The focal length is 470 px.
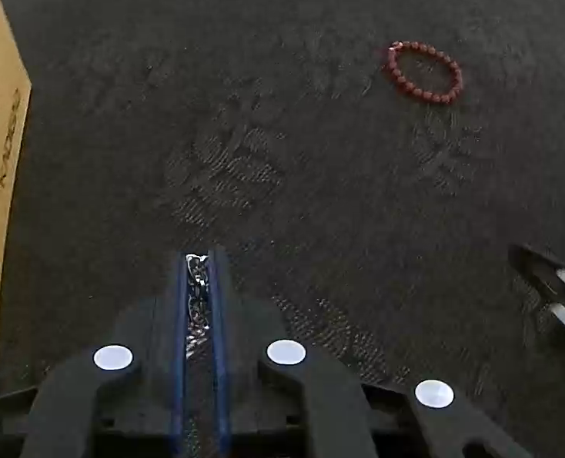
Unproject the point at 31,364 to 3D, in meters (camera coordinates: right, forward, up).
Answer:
(-0.126, 0.215, -0.077)

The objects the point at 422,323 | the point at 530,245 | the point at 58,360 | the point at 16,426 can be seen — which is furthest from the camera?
the point at 530,245

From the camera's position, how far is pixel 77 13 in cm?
33.7

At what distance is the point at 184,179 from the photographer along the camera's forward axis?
278mm

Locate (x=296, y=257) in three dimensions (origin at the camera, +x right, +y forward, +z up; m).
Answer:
(0.008, 0.266, -0.016)

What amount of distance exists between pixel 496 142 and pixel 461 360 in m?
0.165

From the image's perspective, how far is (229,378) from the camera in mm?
82

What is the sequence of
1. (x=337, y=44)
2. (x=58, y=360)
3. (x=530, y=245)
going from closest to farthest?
(x=58, y=360)
(x=530, y=245)
(x=337, y=44)

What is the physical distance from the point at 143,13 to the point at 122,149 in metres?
0.141

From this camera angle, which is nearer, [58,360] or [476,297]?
[58,360]

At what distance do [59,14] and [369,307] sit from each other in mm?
333

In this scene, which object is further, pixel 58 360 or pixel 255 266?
pixel 255 266

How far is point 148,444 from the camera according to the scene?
69mm

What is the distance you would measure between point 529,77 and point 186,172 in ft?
1.017

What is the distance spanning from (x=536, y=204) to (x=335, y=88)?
0.171 m

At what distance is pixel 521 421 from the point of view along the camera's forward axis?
236 millimetres

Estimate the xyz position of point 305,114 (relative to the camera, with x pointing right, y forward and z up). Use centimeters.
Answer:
(1.6, 31.3, 7.6)

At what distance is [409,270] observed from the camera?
27.1 centimetres

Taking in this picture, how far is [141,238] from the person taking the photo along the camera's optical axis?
25.8cm

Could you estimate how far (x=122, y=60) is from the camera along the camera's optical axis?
316mm

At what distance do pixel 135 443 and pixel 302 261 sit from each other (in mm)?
200

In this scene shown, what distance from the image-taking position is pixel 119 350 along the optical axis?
8.2 cm

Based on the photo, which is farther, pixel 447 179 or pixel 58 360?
pixel 447 179
